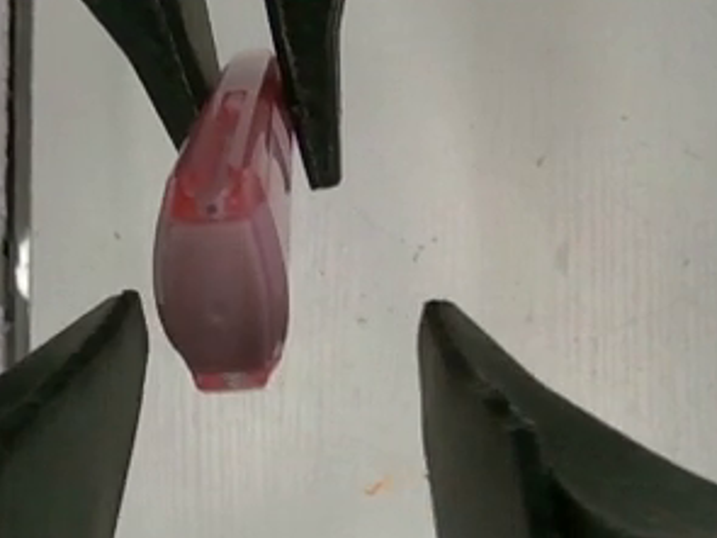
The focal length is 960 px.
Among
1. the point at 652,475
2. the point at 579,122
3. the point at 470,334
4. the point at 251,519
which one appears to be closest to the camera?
the point at 652,475

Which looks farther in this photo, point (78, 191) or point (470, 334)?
point (78, 191)

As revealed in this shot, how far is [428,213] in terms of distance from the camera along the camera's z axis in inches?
14.24

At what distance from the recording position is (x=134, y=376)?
138 millimetres

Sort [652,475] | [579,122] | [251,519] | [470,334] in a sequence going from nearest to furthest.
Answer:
[652,475] → [470,334] → [579,122] → [251,519]

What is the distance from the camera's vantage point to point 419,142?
14.20 inches

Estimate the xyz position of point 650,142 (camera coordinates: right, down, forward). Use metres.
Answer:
(0.107, -0.047, 0.351)

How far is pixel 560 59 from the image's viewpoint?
13.90 inches

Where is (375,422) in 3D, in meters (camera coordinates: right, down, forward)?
(0.006, 0.058, 0.369)

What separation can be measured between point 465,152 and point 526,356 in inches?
3.14

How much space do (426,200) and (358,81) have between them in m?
0.05

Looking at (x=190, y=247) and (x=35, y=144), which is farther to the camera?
(x=35, y=144)

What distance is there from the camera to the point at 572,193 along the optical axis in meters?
0.36

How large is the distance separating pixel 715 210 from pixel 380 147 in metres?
0.12

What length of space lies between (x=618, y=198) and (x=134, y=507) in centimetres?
22.2

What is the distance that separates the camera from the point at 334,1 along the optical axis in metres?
0.14

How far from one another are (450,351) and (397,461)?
10.11 inches

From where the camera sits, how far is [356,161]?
364 mm

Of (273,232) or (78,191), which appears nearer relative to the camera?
(273,232)

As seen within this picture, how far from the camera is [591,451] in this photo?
0.294ft

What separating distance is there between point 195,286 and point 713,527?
5.6cm

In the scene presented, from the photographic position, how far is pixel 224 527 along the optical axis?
14.88 inches

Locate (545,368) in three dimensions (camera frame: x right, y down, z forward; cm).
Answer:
(6.9, 3.7, 36.1)
